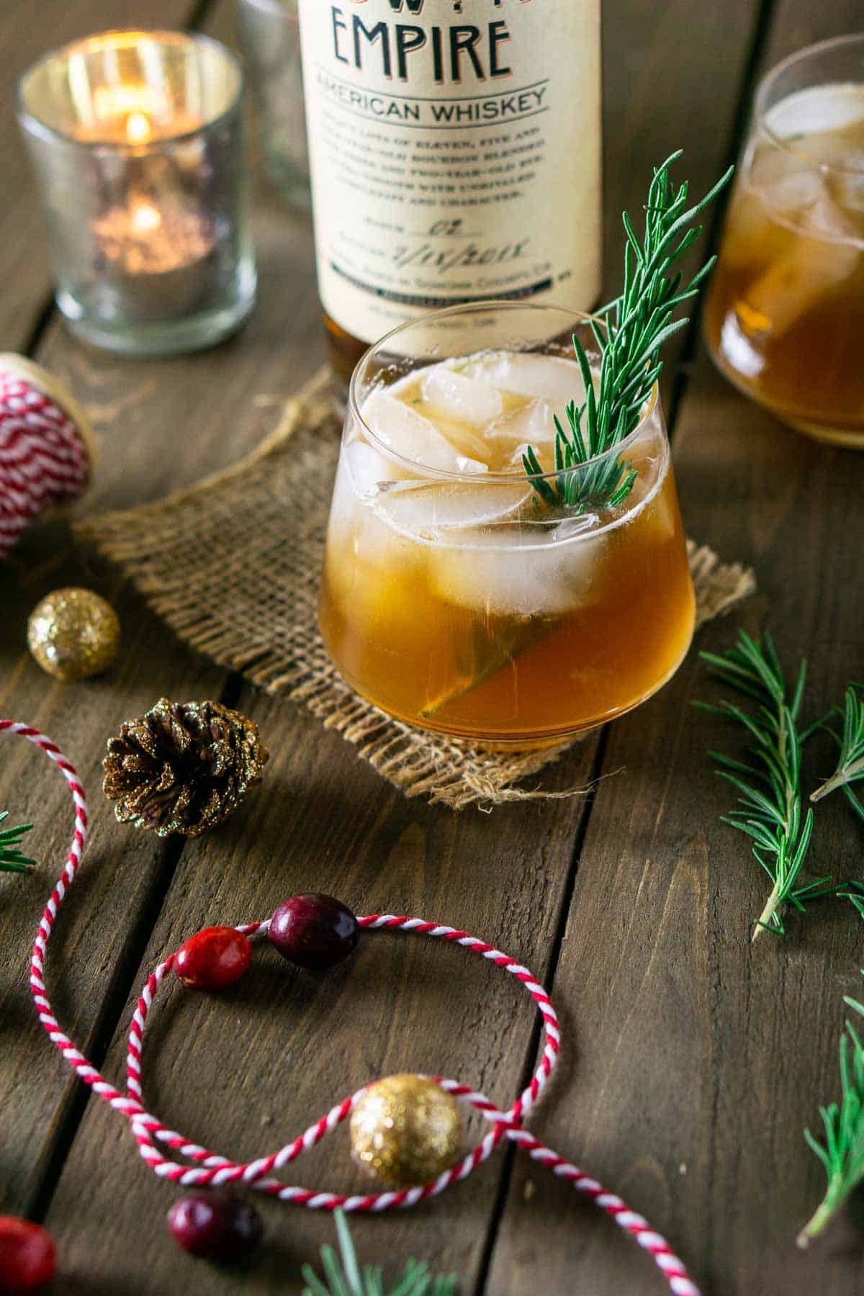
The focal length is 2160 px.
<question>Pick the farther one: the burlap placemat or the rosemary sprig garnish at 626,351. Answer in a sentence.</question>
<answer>Checking the burlap placemat against the rosemary sprig garnish at 626,351, the farther from the camera turns out to be the burlap placemat.</answer>
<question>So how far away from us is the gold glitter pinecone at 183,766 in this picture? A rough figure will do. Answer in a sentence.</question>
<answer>The range from the camera to the gold glitter pinecone at 183,766 is 52 centimetres.</answer>
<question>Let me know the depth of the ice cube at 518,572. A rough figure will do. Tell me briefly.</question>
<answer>The depth of the ice cube at 518,572 is 49 centimetres.</answer>
